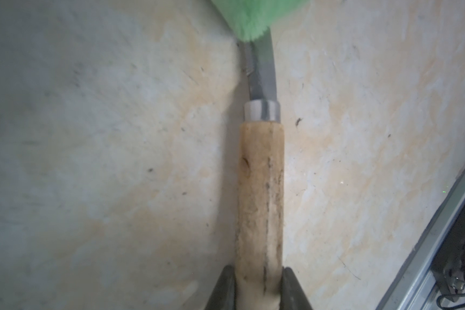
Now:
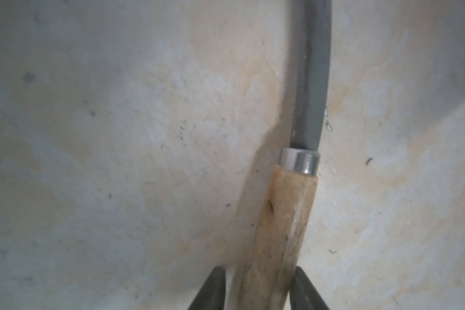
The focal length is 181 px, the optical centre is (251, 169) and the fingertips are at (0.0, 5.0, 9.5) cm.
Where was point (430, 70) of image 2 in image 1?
[336, 41]
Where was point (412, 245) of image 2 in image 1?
[348, 205]
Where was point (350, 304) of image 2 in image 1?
[302, 273]
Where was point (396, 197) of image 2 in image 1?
[327, 157]
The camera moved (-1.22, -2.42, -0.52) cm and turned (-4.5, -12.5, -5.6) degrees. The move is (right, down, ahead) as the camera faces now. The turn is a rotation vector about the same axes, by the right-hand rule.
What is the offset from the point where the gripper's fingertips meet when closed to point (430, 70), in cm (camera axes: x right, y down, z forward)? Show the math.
Same point in image 1: (336, 41)
Lens distortion: small
Corrected for the turn = (336, 41) rotated by (4.5, 12.5, 5.6) degrees = (416, 8)
Shift in y = 8 − 70 = -62 px
Pixels from centre = 8 − 169 = -161 px
Depth = (focal length × move down − pixels from centre × move ahead) ÷ shift = (181 × (-2.42) − (-161) × (-0.52)) ÷ (-62) = (-438.02 − 83.72) ÷ (-62) = -521.74 ÷ (-62) = 8.4 cm
Right of the camera ≈ 8.3 cm
Down from the camera ≈ -4.4 cm
From the fingertips = (right, down, depth) − fingertips = (8.3, -4.4, 8.4) − (0.0, 5.0, 9.5) = (8.3, -9.4, -1.1) cm
Would the fingertips close on that exact spot? no
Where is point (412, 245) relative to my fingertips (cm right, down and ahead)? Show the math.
Same point in image 1: (348, 205)
Lens distortion: small
Corrected for the turn = (348, 205) rotated by (4.5, 12.5, 5.6) degrees = (400, 208)
Shift in y = 208 − 245 = -37 px
Pixels from centre = 208 − 169 = 39 px
Depth = (focal length × move down − pixels from centre × move ahead) ÷ shift = (181 × (-2.42) − 39 × (-0.52)) ÷ (-37) = (-438.02 − (-20.28)) ÷ (-37) = -417.74 ÷ (-37) = 11.3 cm
Right of the camera ≈ 10.1 cm
Down from the camera ≈ 4.5 cm
From the fingertips = (right, down, depth) − fingertips = (10.1, 4.5, 11.3) − (0.0, 5.0, 9.5) = (10.1, -0.5, 1.8) cm
Would the fingertips close on that exact spot? no
